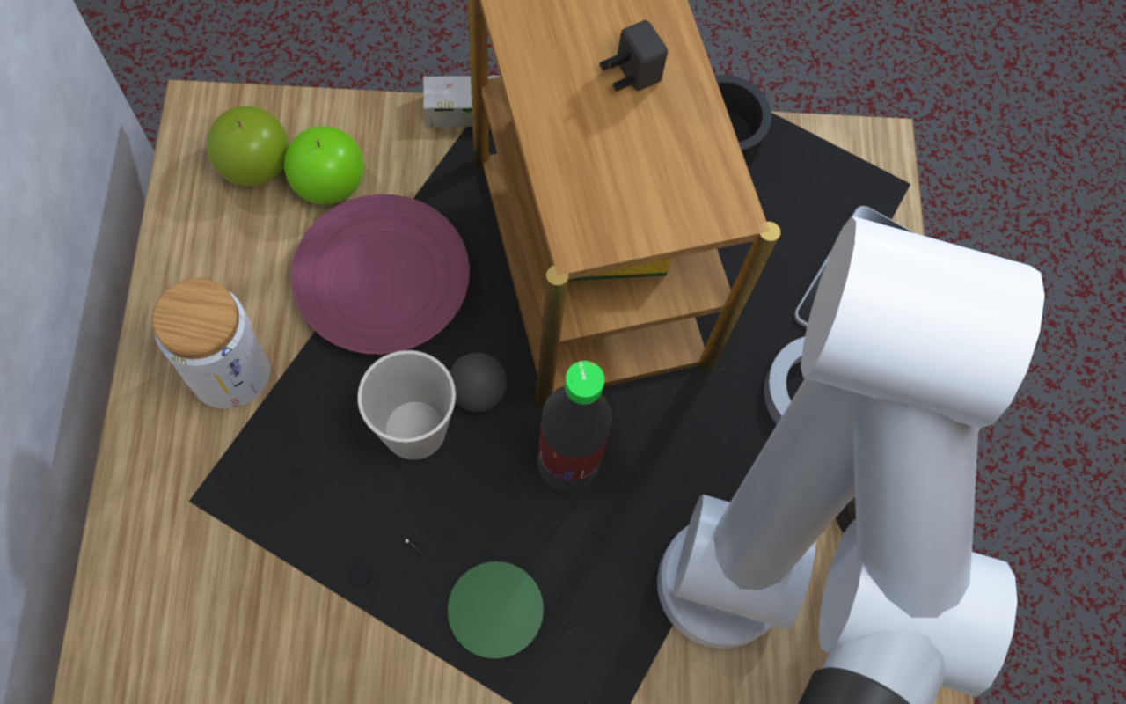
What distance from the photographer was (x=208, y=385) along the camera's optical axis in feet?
3.334

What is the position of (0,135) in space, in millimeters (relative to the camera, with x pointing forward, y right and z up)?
(975, -491, 189)

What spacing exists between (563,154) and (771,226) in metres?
0.171

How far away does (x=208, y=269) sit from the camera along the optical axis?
113.7cm

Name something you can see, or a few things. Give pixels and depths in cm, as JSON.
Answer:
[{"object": "ball", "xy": [478, 382], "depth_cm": 104.8}, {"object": "cup", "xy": [407, 402], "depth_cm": 109.0}]

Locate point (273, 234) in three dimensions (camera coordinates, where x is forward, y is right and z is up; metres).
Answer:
(1.155, -0.300, 0.121)

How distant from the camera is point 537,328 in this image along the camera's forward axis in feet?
3.670

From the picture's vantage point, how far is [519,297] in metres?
1.130

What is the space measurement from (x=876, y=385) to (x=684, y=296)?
42.5 cm

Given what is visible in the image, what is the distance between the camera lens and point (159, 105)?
200.9 centimetres

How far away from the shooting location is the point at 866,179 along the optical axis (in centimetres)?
121.7

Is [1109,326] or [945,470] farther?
[1109,326]

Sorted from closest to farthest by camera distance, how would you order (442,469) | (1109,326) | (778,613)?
(778,613), (442,469), (1109,326)

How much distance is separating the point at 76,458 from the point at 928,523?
90.1cm

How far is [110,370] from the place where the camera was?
1.262m

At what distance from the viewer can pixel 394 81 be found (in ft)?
6.737

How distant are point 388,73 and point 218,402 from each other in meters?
1.146

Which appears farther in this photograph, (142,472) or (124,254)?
(124,254)
